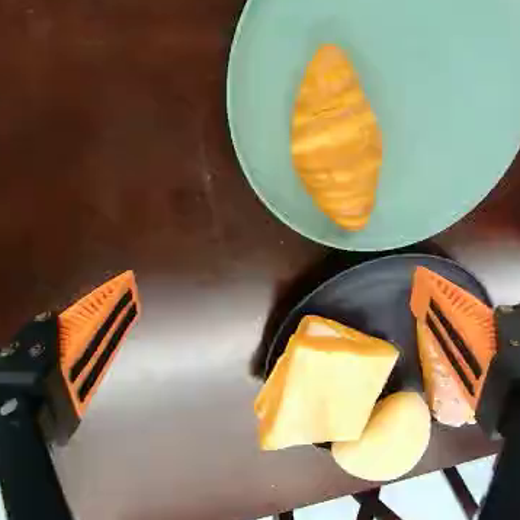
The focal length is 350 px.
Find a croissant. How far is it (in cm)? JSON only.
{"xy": [337, 137], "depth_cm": 24.4}
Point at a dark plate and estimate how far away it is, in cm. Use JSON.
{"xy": [390, 288], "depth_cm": 34.6}
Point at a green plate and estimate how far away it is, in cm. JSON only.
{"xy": [456, 41], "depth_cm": 27.0}
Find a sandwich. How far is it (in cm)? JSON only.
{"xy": [324, 388], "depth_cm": 31.5}
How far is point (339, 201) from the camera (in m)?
0.267
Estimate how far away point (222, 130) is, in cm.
26.4
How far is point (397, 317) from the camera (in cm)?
36.0
